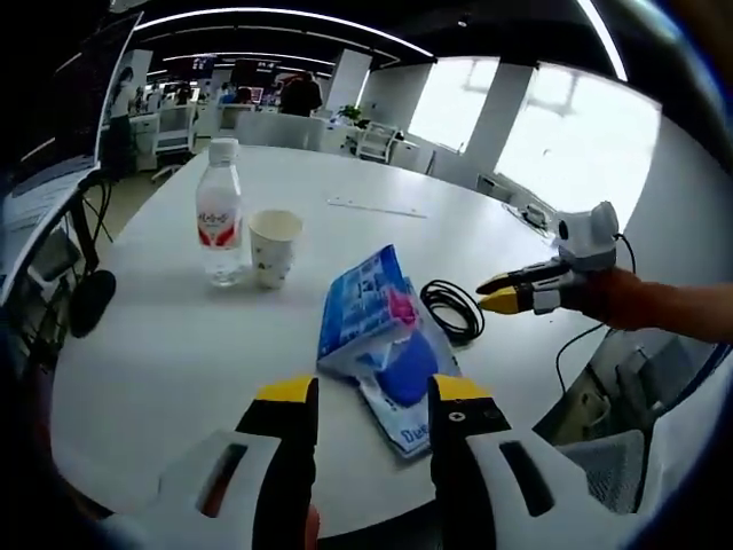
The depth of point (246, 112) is 0.81 m.
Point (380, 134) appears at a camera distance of 2.96 m.
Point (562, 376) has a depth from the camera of 0.30 m.
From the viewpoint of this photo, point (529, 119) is 1.94 m away.
